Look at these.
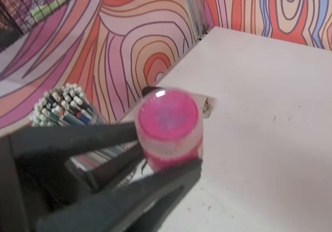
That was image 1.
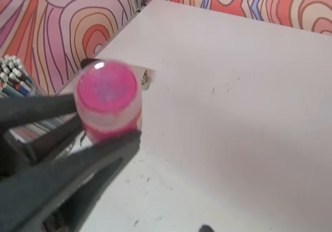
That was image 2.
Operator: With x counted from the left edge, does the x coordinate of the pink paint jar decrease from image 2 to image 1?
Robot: no
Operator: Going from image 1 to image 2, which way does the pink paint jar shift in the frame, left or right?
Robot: left
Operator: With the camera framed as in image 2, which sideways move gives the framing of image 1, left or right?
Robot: left
